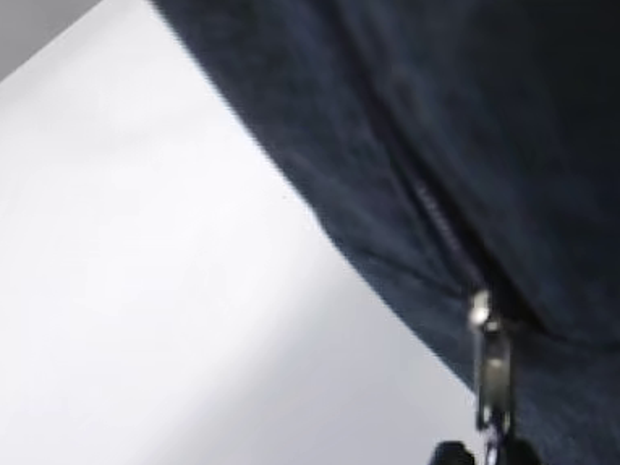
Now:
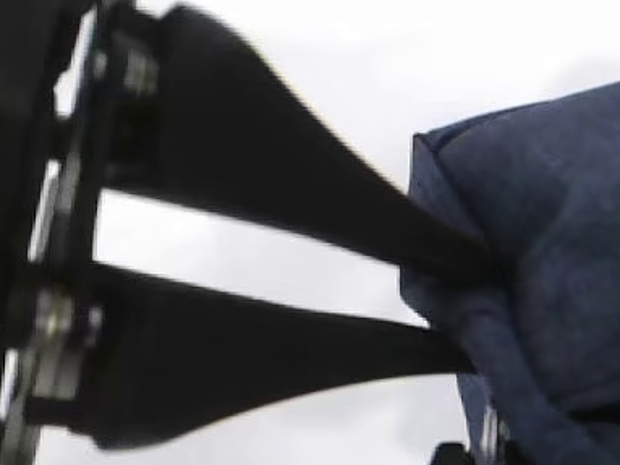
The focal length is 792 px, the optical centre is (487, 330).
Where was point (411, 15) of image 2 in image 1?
out of view
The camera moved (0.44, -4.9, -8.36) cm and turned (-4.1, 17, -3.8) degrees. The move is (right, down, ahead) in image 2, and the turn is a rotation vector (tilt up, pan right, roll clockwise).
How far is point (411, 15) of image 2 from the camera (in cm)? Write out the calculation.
Match in image 1: out of view, so can't triangulate
Depth ≈ 44.1 cm
